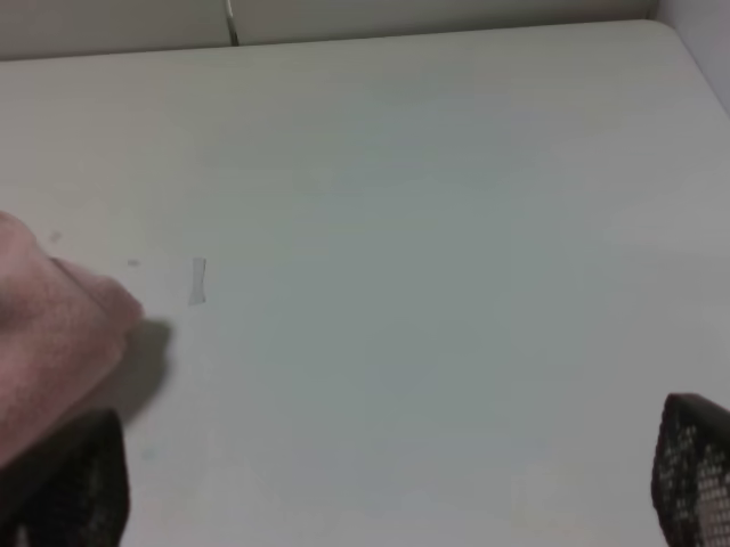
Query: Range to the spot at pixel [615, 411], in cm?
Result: 38.8cm
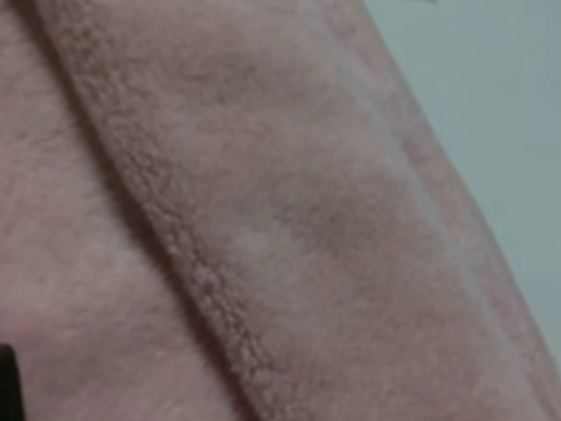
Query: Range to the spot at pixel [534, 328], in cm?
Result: 19.5cm
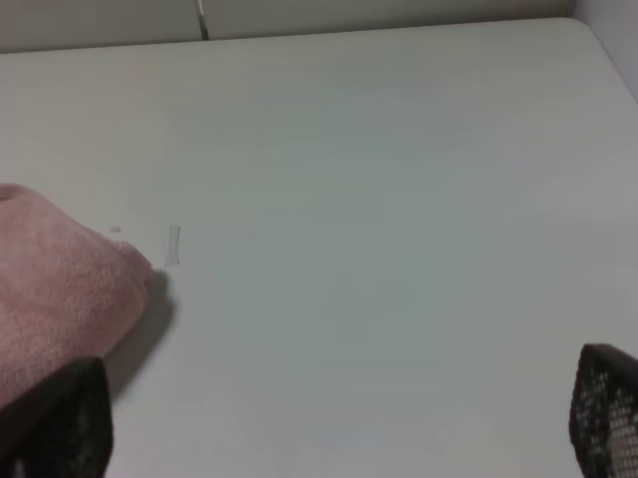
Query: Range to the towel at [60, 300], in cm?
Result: 37.5cm
